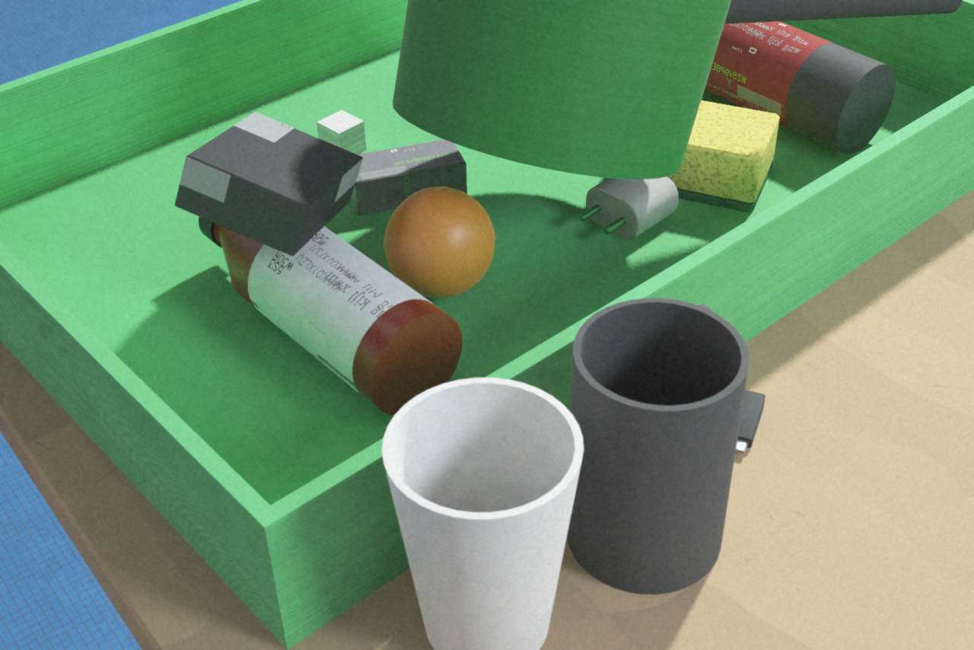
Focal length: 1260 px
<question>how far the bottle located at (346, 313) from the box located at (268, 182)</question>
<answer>7.7 centimeters</answer>
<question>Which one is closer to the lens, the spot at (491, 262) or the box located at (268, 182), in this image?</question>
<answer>the box located at (268, 182)</answer>
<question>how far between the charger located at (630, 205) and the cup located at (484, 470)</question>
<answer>25.9 centimeters</answer>
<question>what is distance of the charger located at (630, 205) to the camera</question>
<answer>72.6 centimeters</answer>
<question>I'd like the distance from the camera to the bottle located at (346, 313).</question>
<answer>60.9 centimeters</answer>
